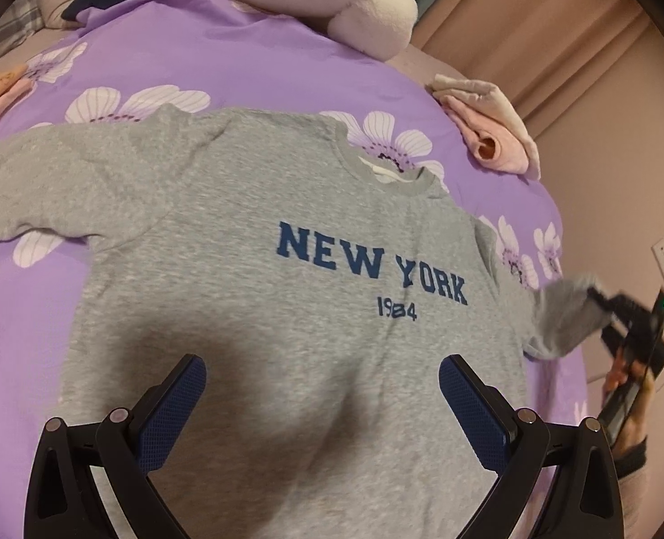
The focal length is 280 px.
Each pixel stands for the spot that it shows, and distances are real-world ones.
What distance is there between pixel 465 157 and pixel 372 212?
1.048 ft

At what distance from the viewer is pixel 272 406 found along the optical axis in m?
0.144

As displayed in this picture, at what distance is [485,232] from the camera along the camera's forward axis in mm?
347

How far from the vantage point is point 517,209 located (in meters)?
0.517

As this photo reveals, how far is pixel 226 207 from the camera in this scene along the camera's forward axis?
0.635 ft

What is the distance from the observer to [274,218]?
0.211 m

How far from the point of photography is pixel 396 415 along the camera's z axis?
0.176 m

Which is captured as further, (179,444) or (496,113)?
(496,113)

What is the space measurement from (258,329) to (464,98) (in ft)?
1.933

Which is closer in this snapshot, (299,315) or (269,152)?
(299,315)

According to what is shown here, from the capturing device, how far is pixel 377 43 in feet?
1.138

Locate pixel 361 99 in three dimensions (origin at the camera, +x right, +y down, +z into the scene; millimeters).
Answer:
(49, -270, 379)

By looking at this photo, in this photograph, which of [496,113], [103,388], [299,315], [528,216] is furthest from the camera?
[528,216]

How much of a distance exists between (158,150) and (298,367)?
201 mm

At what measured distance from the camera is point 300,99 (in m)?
0.321

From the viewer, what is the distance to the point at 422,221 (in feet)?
1.005

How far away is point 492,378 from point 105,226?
1.219 feet

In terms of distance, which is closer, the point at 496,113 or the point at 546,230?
the point at 496,113

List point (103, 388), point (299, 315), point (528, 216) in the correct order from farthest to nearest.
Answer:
1. point (528, 216)
2. point (299, 315)
3. point (103, 388)

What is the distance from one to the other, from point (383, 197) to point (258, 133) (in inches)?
5.85

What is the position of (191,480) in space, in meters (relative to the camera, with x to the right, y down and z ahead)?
(-0.074, 0.111, 0.100)

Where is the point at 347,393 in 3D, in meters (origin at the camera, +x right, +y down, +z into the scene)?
(0.010, 0.081, 0.169)

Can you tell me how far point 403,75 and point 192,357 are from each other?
1.808 ft
